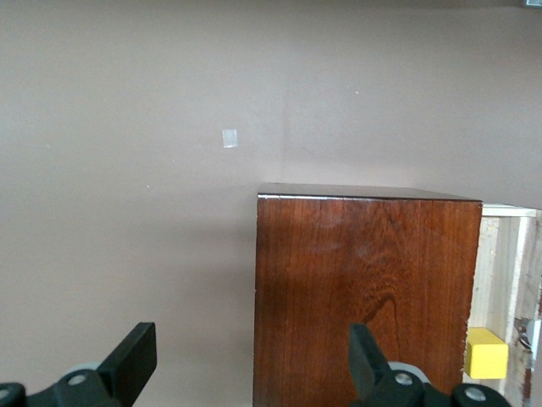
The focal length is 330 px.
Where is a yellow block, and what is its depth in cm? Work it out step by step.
Pixel: (486, 358)
Opposite edges: (486, 329), (486, 378)
Span in pixels = 378 - 329 = 49 px
Real span ≈ 6.5 cm
Depth = focal length · real span / span in pixels = 330 · 6.5 / 49 = 43.8 cm
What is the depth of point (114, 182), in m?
0.572
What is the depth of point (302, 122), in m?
0.560
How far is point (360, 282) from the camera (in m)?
0.379
